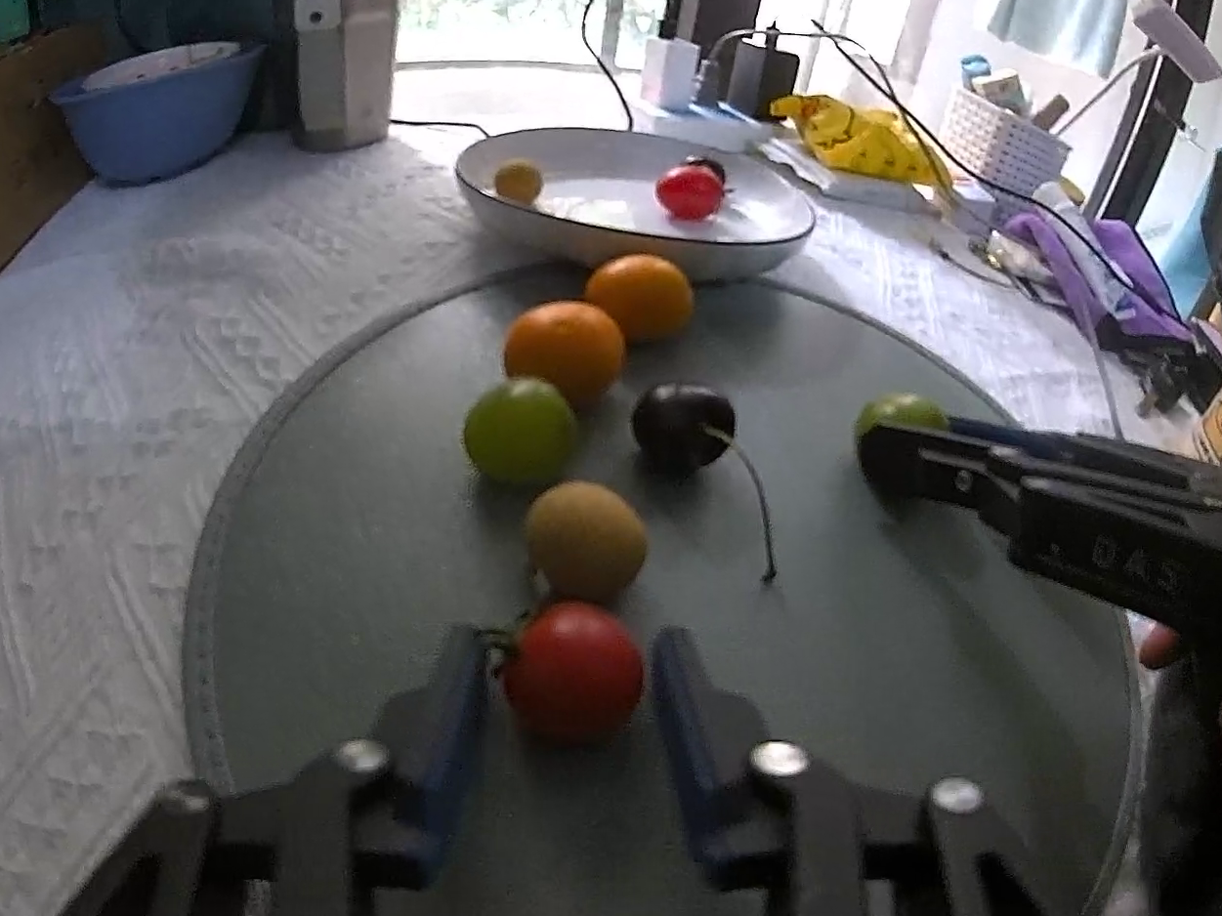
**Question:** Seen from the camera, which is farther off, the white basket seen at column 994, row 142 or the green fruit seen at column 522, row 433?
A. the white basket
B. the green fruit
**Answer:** A. the white basket

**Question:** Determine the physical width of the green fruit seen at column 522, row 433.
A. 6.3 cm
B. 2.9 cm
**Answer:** B. 2.9 cm

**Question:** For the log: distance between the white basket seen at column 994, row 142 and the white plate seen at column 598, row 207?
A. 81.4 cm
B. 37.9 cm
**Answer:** B. 37.9 cm

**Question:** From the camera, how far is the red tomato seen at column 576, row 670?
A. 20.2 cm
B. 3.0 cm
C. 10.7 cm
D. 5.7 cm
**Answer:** C. 10.7 cm

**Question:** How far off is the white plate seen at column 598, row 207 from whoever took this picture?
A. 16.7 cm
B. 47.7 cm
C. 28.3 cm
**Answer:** C. 28.3 cm

